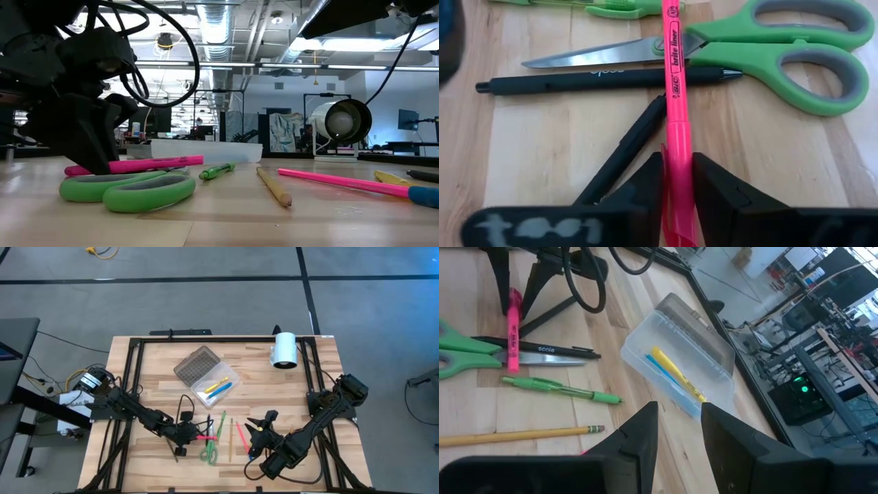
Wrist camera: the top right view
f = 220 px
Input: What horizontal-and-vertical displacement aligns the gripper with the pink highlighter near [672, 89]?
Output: 0.4 centimetres to the left, 3.6 centimetres up
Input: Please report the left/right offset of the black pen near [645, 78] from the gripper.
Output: 1.8 centimetres to the left
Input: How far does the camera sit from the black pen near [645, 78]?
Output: 11.9 centimetres
